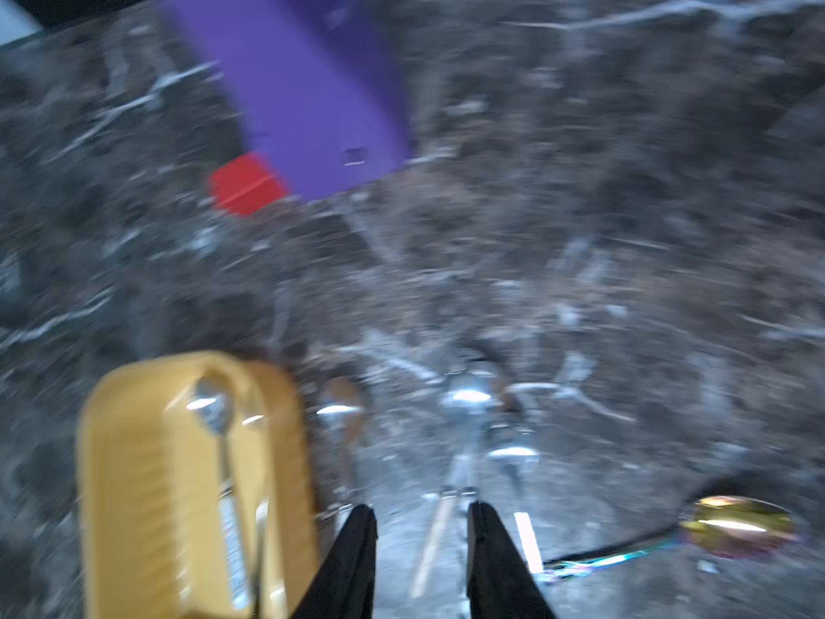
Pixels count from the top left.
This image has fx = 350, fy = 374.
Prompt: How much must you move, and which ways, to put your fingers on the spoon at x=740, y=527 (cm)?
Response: 18.8 centimetres to the right / 10.4 centimetres down / 6.9 centimetres forward

